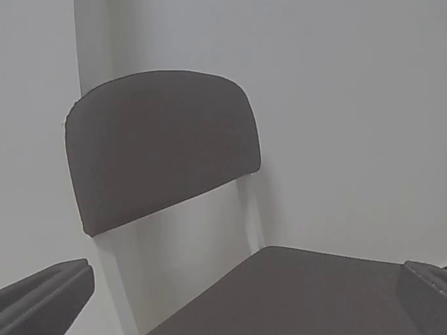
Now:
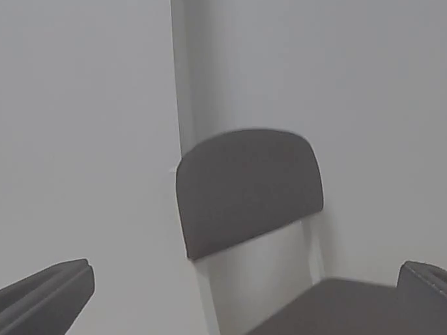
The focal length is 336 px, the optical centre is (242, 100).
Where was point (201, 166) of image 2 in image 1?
[102, 117]
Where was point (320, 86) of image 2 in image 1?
[260, 30]
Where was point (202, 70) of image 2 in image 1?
[124, 11]
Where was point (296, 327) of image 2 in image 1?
[227, 310]
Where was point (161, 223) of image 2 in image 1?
[64, 188]
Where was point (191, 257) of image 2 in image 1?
[90, 231]
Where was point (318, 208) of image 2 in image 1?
[255, 167]
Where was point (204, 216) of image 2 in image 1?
[103, 179]
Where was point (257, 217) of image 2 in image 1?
[175, 179]
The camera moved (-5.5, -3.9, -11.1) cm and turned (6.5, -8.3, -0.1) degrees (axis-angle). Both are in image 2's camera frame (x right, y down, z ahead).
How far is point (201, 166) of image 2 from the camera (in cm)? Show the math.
Match in image 1: (102, 117)
Lens distortion: too large to triangulate
Estimated depth ~ 54.2 cm
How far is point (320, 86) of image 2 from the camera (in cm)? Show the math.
Match in image 1: (260, 30)
Lens distortion: small
Without the rotation = (260, 30) rotated by (-6.5, 8.3, 0.1) degrees = (309, 68)
Parallax in y = 68 - 86 = -18 px
Pixels from centre = 68 - 100 = -32 px
Depth = (focal length * move down - pixels from centre * move ahead) / parallax = (336 * (-3.9) - (-32) * (-11.1)) / (-18) = (-1310.4 - 355.2) / (-18) = -1665.6 / (-18) = 92.5 cm
